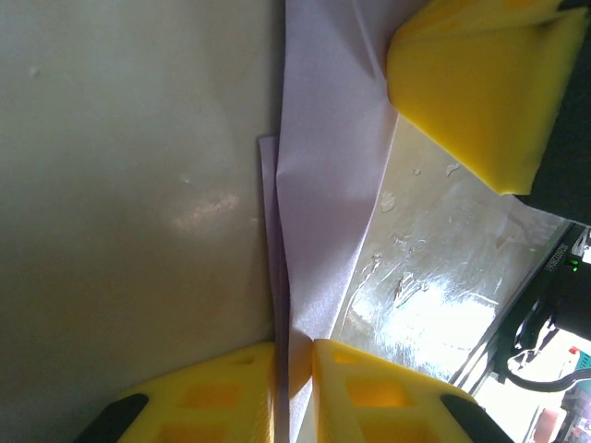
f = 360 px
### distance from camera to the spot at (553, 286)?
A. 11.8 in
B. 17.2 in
A.

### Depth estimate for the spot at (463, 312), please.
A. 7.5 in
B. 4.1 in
A.

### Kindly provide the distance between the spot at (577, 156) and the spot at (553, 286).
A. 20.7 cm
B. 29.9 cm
B.

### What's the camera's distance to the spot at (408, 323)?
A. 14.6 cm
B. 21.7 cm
A.

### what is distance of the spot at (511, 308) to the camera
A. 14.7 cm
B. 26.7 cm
B.

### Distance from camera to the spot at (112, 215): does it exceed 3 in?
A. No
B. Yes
A.

